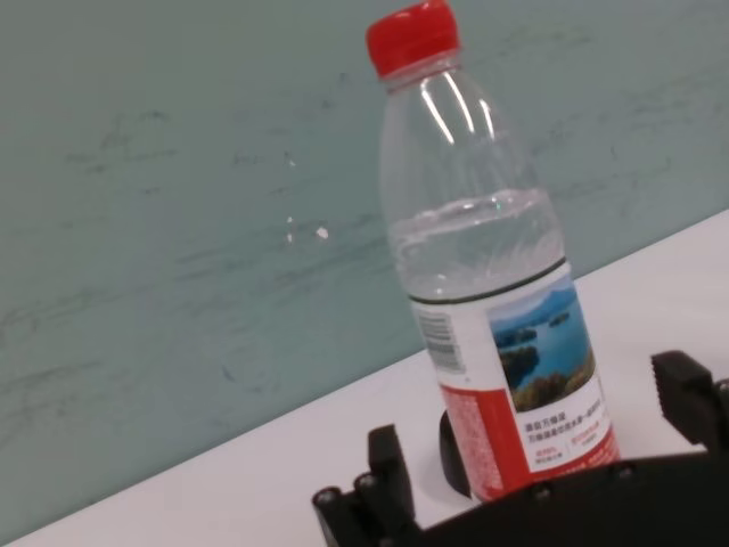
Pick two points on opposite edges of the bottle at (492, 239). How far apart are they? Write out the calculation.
Real size ≈ 6.2 cm
Endpoints: (398, 269), (557, 219)
Size in the image = sqrt((557 - 398)^2 + (269 - 219)^2) = 167 px
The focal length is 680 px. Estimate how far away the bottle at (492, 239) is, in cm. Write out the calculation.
Depth = focal length * real size / size in the image = 680 * 6.2 / 167 = 25.2 cm
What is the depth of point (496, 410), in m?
0.25
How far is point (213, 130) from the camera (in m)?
0.50
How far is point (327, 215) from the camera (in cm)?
53.9
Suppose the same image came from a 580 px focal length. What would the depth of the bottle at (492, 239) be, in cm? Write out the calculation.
Depth = focal length * real size / size in the image = 580 * 6.2 / 167 = 21.5 cm
